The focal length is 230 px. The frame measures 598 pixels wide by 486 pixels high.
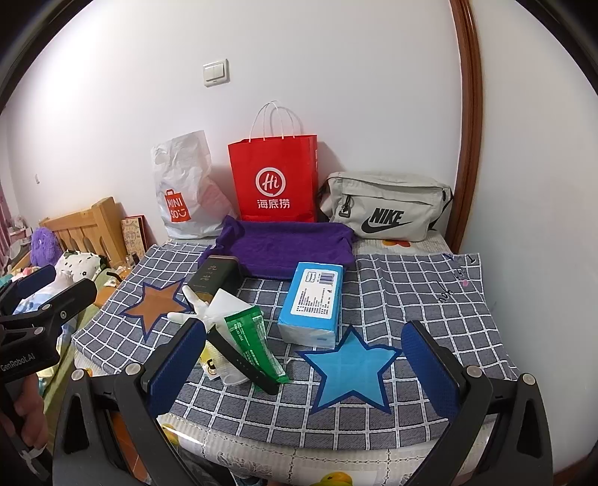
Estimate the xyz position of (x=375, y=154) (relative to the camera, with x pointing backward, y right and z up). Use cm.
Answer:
(-63.9, 22.0, 30.7)

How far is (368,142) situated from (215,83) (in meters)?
0.527

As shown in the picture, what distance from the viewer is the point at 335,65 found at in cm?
49.8

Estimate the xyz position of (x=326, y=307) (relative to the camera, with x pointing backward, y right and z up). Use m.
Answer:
(-0.359, 0.036, -0.084)

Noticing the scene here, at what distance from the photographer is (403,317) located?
390 mm

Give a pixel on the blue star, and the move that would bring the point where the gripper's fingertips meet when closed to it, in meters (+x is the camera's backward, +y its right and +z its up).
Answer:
(351, 368), offset (-0.188, 0.072, -0.139)

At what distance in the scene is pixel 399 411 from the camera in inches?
9.78

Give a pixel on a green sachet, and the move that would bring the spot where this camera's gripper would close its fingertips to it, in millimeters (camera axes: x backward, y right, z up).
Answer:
(254, 344), offset (-180, -72, -93)

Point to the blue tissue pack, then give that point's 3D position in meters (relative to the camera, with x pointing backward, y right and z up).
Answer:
[314, 303], at (-0.368, 0.017, -0.079)

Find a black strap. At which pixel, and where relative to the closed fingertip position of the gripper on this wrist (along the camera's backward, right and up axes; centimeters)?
[241,359], offset (-16.9, -9.0, -11.4)

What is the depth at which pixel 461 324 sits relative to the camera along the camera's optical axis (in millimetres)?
356

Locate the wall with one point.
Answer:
(531, 224)

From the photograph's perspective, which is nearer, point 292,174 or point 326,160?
point 292,174

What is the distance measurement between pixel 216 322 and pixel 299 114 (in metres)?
0.603

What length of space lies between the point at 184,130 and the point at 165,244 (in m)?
0.402

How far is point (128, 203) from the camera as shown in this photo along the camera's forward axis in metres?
0.834

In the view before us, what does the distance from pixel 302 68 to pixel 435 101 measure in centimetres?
41.6

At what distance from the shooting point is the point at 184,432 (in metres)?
0.222

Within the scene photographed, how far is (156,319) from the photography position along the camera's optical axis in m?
0.403

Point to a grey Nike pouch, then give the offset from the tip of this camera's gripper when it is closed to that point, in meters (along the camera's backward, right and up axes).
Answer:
[385, 206], offset (-0.450, 0.217, 0.165)

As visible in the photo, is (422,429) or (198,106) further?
(198,106)

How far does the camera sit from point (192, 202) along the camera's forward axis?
1.888 feet

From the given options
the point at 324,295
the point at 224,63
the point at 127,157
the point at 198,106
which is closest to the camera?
the point at 324,295
